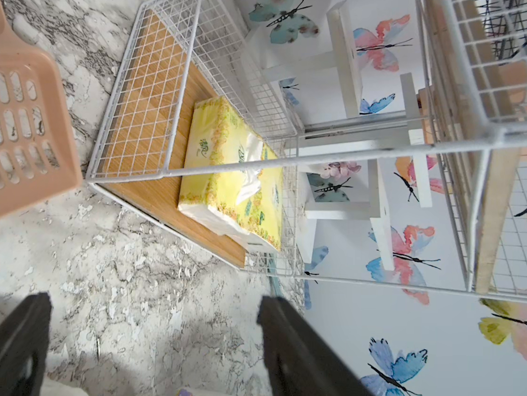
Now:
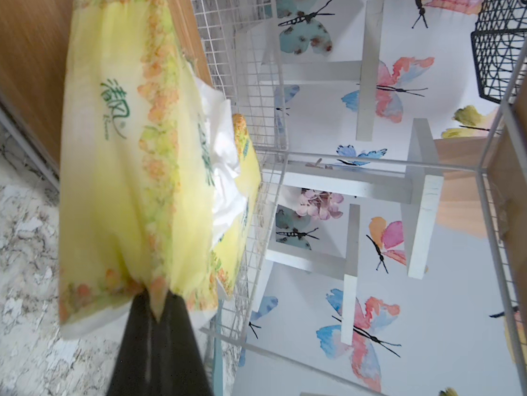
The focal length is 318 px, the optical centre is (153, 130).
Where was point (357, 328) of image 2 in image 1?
[400, 254]
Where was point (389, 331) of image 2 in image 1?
[428, 250]
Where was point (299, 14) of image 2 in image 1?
[282, 14]
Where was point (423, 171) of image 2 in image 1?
[408, 125]
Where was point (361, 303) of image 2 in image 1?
[400, 232]
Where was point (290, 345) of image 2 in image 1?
[346, 282]
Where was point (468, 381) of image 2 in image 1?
[502, 274]
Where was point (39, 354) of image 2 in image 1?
[163, 328]
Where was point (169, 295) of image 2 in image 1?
moved
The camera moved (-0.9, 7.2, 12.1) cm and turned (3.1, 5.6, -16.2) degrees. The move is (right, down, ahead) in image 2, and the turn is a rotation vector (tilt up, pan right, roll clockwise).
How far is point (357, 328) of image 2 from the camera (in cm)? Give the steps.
In image 1: (400, 254)
Lens distortion: small, but non-square pixels can throw off triangulation
Estimated depth ≈ 57.5 cm
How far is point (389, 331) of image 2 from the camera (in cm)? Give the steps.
In image 1: (428, 250)
Lens distortion: small, but non-square pixels can throw off triangulation
Estimated depth ≈ 55.5 cm
